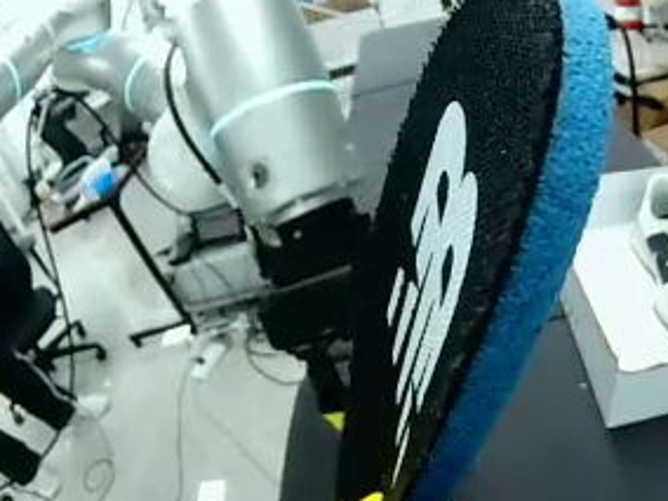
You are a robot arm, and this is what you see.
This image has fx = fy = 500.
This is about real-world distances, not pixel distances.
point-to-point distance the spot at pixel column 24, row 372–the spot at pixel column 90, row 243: 6.4 feet.
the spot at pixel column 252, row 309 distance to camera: 7.0 feet.
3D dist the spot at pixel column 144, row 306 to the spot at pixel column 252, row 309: 2.6 feet.
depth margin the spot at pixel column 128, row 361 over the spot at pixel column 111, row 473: 1.8 feet.
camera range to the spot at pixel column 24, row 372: 5.9 feet.
